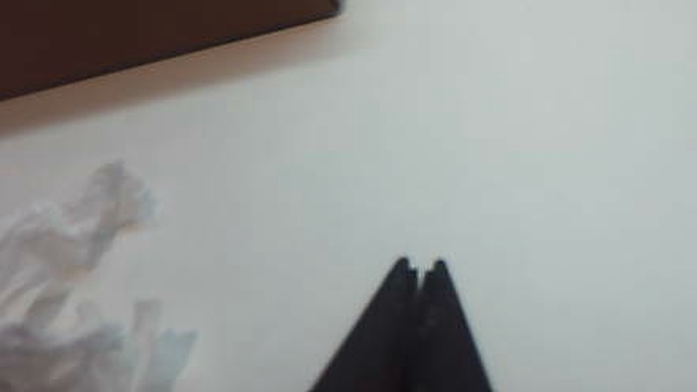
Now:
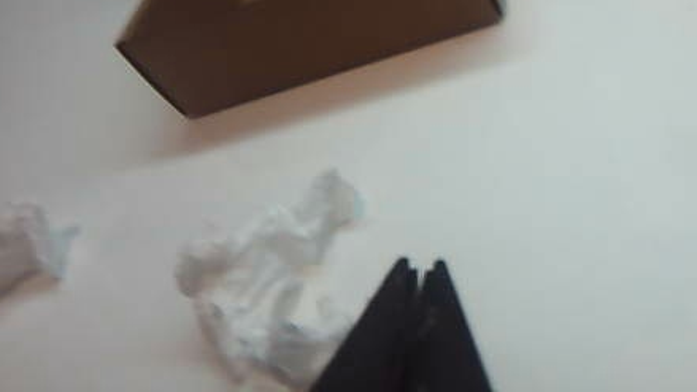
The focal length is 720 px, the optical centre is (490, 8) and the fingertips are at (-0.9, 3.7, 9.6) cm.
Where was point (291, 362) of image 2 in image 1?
[22, 372]
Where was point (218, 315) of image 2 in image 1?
out of view
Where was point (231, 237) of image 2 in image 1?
out of view
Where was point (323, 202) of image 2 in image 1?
[103, 199]
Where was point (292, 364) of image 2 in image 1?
[24, 374]
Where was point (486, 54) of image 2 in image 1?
[318, 46]
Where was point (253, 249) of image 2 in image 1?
[5, 250]
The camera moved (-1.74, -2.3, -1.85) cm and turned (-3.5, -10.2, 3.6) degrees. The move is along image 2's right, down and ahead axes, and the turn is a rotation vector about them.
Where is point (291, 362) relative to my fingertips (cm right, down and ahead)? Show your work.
Match in image 1: (22, 372)
Lens distortion: small
Without the rotation = (22, 372) rotated by (3.5, 10.2, -3.6) degrees = (216, 311)
Parallax in x = 216 - 291 = -75 px
Pixels from centre = 216 - 490 = -274 px
Depth = (focal length × move right - pixels from centre × move ahead) / parallax = (720 × (-1.74) - (-274) × (-1.85)) / (-75) = (-1252.8 - 506.9) / (-75) = -1759.7 / (-75) = 23.5 cm
Right of the camera = (x - centre x) × depth / focal length = (291 - 490) × 23.5 / 720 = -6.5 cm
Down from the camera = (y - centre y) × depth / focal length = (362 - 8) × 23.5 / 720 = 11.6 cm
From the fingertips = (right, down, depth) - fingertips = (-6.5, 11.6, 23.5) - (-0.9, 3.7, 9.6) = (-5.6, 7.9, 13.9) cm
Between the fingers? no
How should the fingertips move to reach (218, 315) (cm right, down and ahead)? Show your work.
Match in image 1: out of view, so can't triangulate
Depth ≈ 28.1 cm
Right of the camera = (x - centre x) × depth / focal length = (218 - 490) × 28.1 / 720 = -10.6 cm
Down from the camera = (y - centre y) × depth / focal length = (315 - 8) × 28.1 / 720 = 12.0 cm
From the fingertips = (right, down, depth) - fingertips = (-10.6, 12.0, 28.1) - (-0.9, 3.7, 9.6) = (-9.7, 8.3, 18.5) cm
Between the fingers? no
